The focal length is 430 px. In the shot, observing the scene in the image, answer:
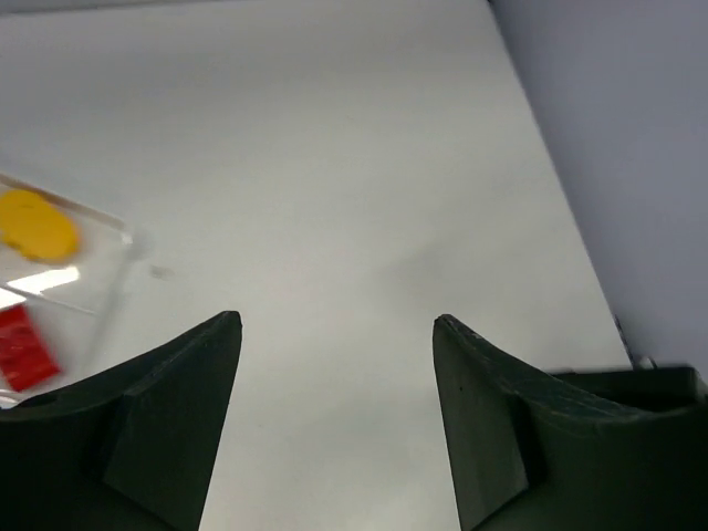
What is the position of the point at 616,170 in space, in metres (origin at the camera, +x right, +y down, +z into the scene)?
(0.418, -0.159, 0.669)

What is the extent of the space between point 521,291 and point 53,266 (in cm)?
57.0

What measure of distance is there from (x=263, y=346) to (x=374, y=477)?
0.638ft

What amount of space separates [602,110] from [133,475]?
76.8cm

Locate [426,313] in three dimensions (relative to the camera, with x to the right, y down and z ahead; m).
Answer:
(0.096, 0.052, 0.544)

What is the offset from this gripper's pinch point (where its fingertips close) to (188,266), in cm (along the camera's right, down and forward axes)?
(-15.0, -2.3, 26.8)

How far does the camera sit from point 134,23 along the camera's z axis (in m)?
0.42

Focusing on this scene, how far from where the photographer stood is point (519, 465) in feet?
0.24

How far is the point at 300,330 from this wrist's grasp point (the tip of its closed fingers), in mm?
320

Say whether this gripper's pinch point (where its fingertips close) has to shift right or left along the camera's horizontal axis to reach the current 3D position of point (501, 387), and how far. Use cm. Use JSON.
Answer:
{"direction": "right", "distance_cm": 3.5}

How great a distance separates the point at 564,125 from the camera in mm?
705

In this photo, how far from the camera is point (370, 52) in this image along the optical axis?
0.56 meters

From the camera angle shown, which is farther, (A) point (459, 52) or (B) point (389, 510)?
(A) point (459, 52)

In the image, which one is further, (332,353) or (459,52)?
(459,52)

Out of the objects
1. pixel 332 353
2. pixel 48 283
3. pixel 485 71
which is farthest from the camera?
pixel 485 71

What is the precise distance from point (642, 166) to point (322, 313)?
535 millimetres

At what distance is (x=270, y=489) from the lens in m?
0.42

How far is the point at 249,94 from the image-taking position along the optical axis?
18.56 inches

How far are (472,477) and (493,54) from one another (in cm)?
72.3

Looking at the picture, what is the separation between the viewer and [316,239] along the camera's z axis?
1.594 feet

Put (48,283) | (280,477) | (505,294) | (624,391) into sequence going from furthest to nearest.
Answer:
(505,294)
(280,477)
(48,283)
(624,391)

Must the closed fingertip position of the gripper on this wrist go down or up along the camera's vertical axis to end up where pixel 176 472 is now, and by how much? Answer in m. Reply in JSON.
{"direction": "down", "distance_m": 0.028}

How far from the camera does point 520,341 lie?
0.61m

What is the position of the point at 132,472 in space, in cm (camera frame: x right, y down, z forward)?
(-3.9, 3.6, 7.7)

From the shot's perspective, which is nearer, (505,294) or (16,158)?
(16,158)

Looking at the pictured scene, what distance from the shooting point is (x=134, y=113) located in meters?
0.41

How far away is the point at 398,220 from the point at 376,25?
0.27 metres
